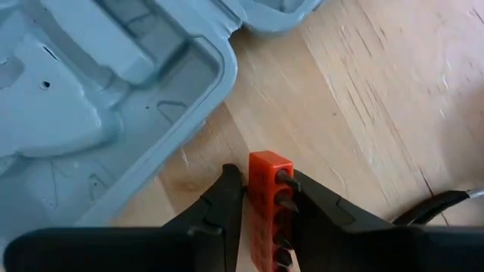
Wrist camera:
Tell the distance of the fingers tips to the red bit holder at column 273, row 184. The gap is 2.0 cm.
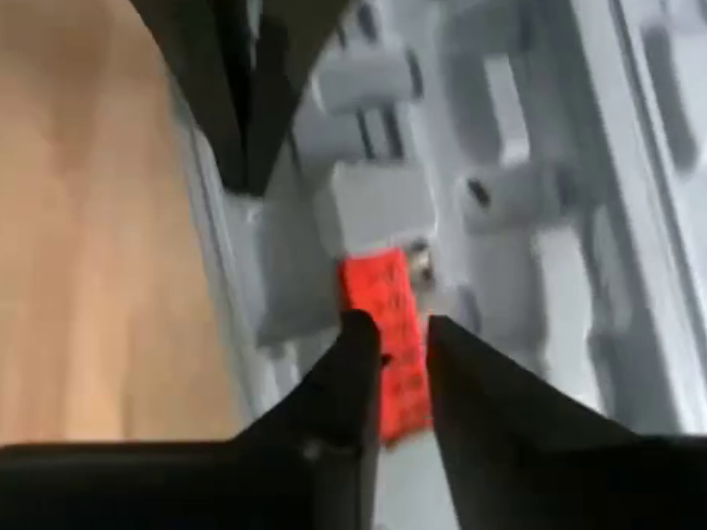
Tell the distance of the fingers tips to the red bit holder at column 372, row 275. The gap is 3.9 cm.
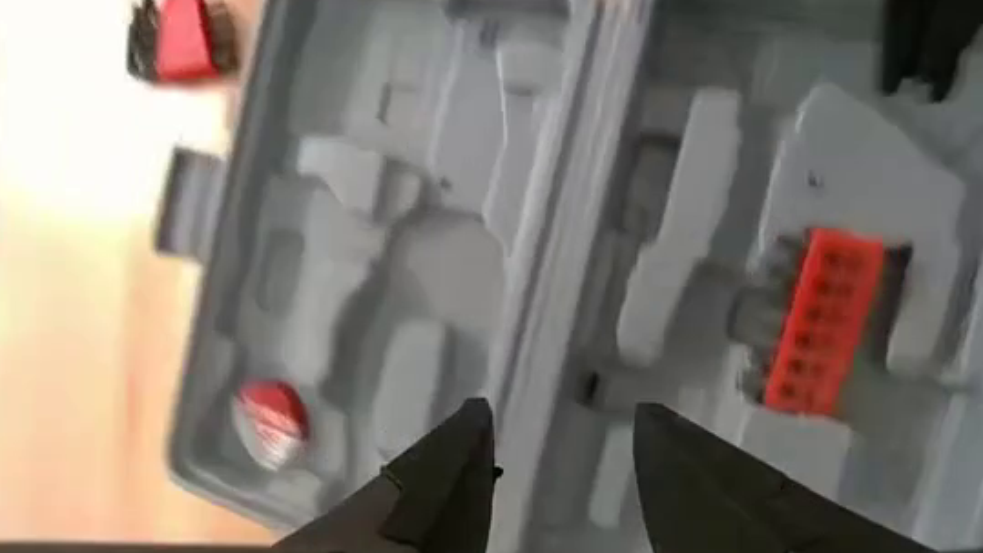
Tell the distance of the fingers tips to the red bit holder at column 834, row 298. The gap is 9.3 cm.
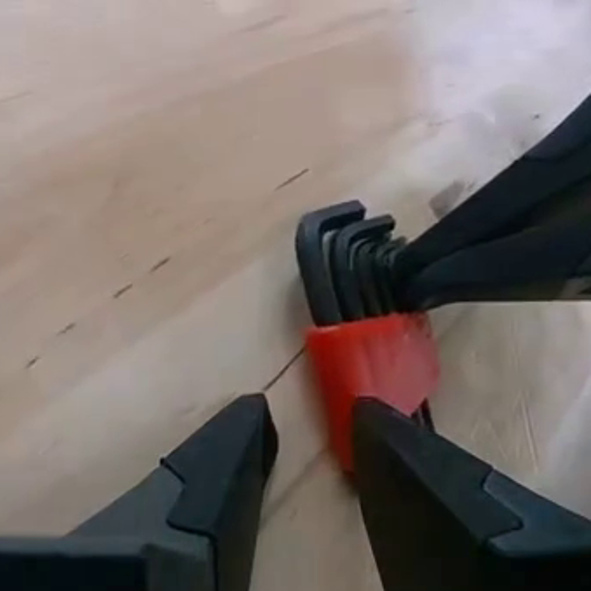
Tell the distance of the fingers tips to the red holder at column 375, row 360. The gap is 2.1 cm.
